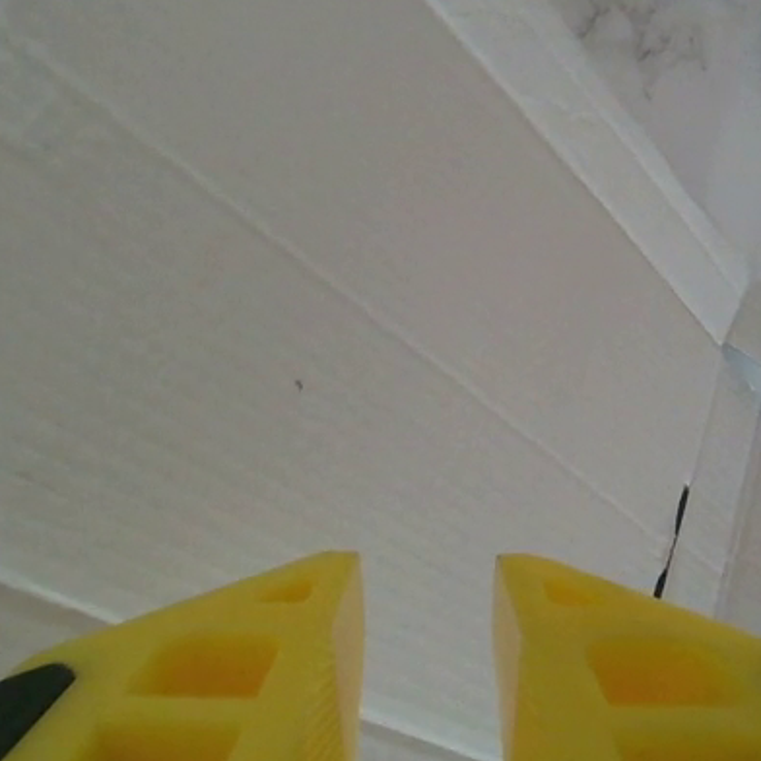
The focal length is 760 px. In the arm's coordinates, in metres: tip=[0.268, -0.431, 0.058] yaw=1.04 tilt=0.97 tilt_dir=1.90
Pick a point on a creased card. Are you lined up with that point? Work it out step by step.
Creased card: pixel (292, 282)
Where the gripper would land if it went straight down: (248, 560)
Error right in the image ~ 0.005 m
Error up in the image ~ 0.048 m
Image right, in the arm's axes = (cos(yaw), sin(yaw)) = (cos(1.04), sin(1.04)) = (0.506, 0.862)
Image up, in the arm's axes = (-sin(yaw), cos(yaw)) = (-0.862, 0.506)
Move = error right * image right + error up * image up = 0.005 * (0.506, 0.862) + 0.048 * (-0.862, 0.506) = (-0.039, 0.029) m
Target = tip + move = (0.268, -0.431) + (-0.039, 0.029) = (0.229, -0.402) m
Length of the move = sqrt((-0.039)**2 + 0.029**2) = 0.049 m
Lined up (within 0.02 m)? 0.049 >= 0.02, so no
